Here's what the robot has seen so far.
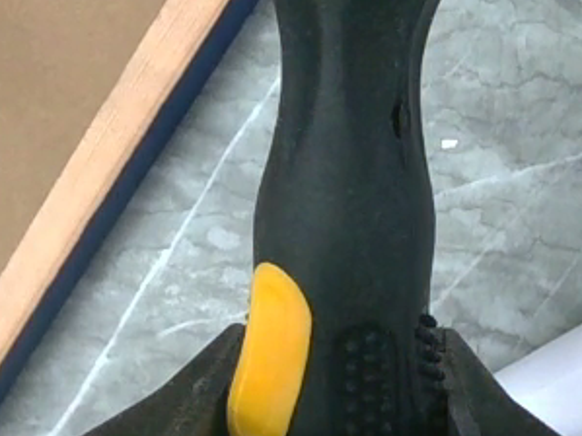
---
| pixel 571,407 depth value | 20.3 cm |
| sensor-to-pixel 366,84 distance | 9.9 cm |
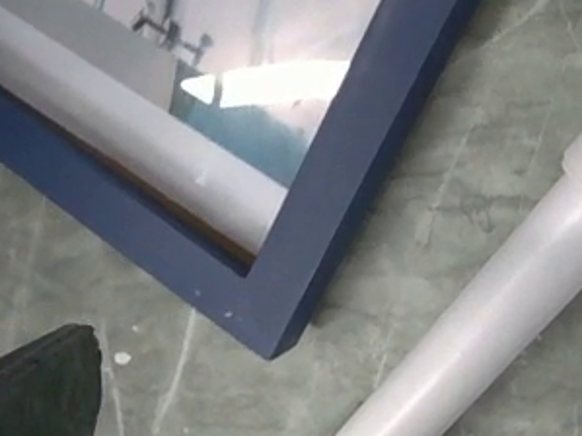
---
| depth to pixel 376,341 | 28.6 cm |
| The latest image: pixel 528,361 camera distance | 26.1 cm |
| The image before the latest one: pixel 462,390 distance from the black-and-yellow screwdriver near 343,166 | 3.4 cm |
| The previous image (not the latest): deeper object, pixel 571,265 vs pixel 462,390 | Pixel 571,265 |
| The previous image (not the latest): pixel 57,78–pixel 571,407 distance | 17.2 cm |
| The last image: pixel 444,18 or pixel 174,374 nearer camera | Pixel 444,18 |
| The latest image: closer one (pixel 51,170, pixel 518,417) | Pixel 518,417 |
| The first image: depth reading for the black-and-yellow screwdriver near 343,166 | 10.0 cm |
